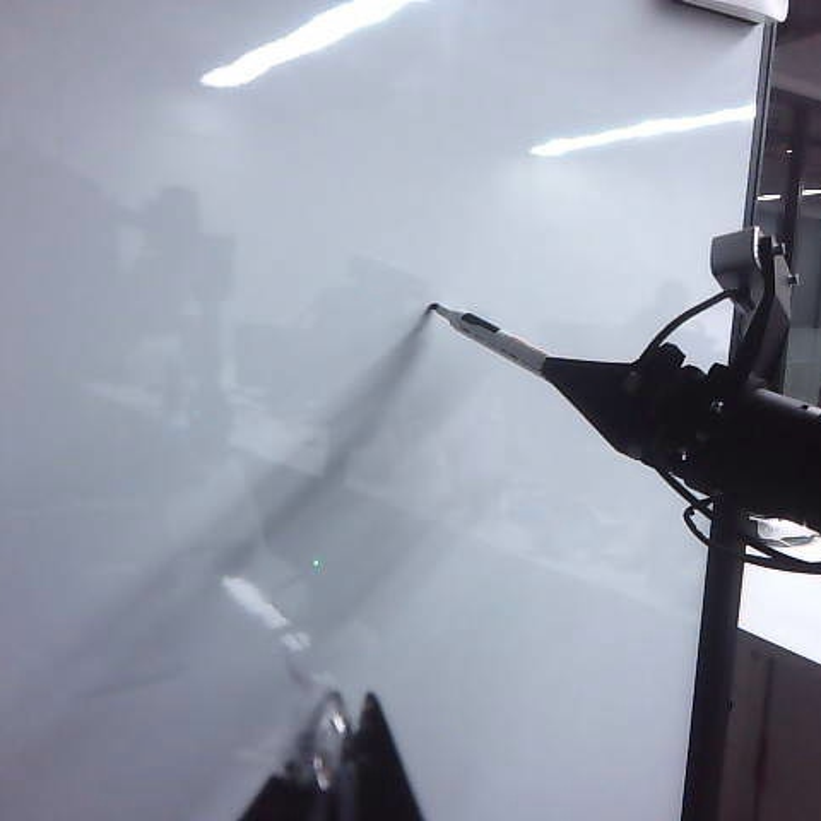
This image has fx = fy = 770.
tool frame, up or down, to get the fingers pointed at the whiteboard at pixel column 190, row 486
down
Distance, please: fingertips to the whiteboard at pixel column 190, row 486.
36.6 centimeters
